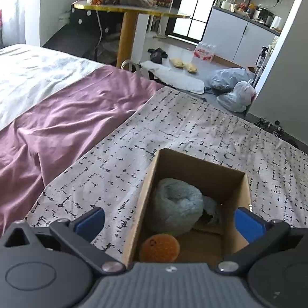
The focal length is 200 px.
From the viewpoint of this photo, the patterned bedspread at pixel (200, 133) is 51.1 centimetres away.
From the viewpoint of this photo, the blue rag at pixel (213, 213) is 30.1 centimetres away.
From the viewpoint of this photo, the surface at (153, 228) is 26.9 centimetres away.
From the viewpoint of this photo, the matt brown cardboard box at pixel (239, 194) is 29.1 centimetres away.
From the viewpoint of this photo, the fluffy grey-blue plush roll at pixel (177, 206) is 25.9 centimetres away.
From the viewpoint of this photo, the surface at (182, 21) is 257.6 centimetres away.
